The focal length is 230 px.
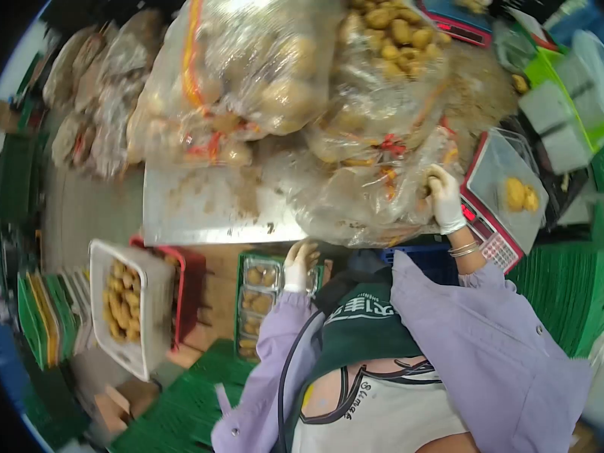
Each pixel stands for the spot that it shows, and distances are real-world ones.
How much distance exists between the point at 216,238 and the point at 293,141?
328 millimetres

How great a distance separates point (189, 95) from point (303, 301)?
0.405 meters

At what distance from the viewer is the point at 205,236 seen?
60.4 cm

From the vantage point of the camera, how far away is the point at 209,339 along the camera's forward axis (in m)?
1.375

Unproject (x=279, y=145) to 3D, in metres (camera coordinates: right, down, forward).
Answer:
(-0.061, -0.212, 0.582)

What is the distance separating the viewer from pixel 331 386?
20.5 cm

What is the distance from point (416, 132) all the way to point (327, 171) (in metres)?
0.233

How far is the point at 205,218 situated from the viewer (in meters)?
0.605

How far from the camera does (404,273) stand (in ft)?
1.244

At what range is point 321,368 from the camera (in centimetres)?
24.1

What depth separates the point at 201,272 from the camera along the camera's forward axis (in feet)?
4.156

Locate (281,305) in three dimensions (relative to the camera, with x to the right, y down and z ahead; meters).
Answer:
(-0.040, 0.150, 0.423)

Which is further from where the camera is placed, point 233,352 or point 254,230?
point 233,352

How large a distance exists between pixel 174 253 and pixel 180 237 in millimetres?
525

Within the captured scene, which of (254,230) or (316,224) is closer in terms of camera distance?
(316,224)

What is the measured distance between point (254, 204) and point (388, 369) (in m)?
0.492

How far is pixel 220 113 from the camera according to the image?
306 mm

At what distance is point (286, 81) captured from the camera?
267 mm

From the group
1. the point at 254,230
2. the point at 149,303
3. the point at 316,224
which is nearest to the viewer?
the point at 316,224

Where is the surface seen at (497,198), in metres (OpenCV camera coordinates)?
(0.471, -0.073, 0.412)

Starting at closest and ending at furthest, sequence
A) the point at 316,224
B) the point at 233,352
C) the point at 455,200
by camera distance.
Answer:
the point at 455,200 < the point at 316,224 < the point at 233,352

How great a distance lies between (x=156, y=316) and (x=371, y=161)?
1.078m

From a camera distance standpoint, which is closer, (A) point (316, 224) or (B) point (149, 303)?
(A) point (316, 224)
